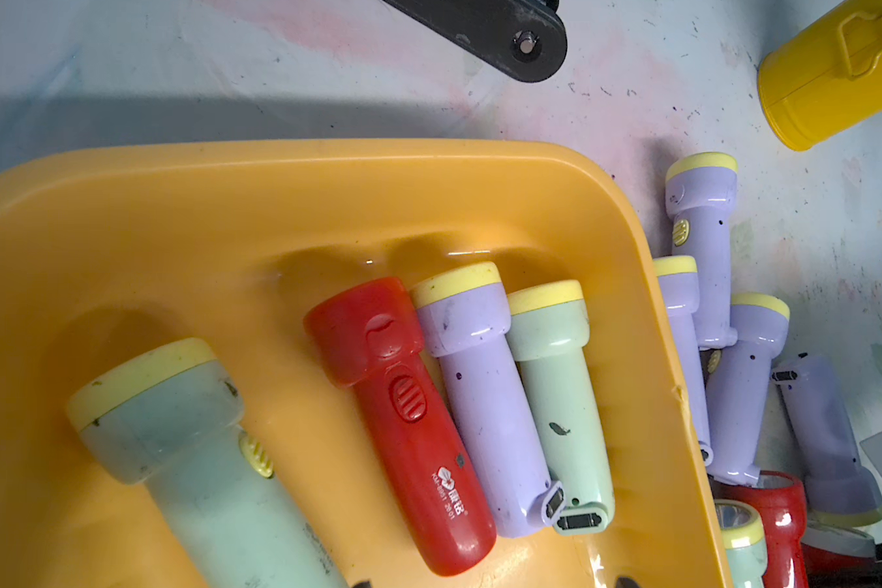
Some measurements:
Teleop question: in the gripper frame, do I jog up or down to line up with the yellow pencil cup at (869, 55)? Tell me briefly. Move up.
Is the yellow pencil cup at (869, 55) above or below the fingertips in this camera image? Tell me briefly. The yellow pencil cup at (869, 55) appears above the fingertips in the camera image.
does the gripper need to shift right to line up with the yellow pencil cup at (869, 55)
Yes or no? Yes
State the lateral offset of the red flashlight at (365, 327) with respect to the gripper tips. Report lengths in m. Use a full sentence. Laterally, the red flashlight at (365, 327) lies away from the gripper tips by 0.051 m to the left.
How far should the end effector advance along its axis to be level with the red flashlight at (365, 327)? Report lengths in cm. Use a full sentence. Projected onto the approach axis, the distance from the fingertips to the red flashlight at (365, 327) comes to 9.6 cm.
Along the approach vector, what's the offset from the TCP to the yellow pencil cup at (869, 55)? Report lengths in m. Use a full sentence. For the fingertips to be even with the yellow pencil cup at (869, 55), the arm must advance 0.320 m.
